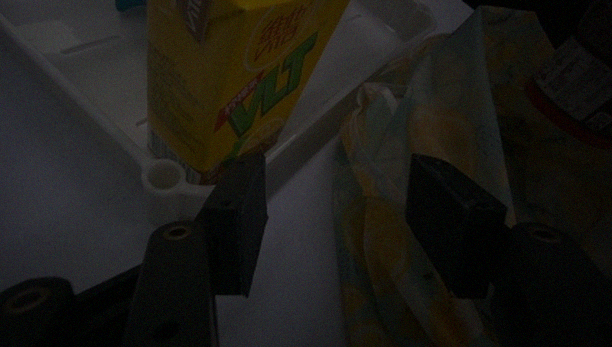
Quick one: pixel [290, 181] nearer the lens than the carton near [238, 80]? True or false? False
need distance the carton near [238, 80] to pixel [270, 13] 2.4 centimetres
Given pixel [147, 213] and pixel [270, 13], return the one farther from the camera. Pixel [147, 213]
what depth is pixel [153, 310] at 5.1 centimetres
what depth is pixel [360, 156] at 15.9 centimetres
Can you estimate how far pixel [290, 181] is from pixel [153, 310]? 14.3 centimetres
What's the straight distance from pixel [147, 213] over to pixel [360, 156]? 10.5 centimetres
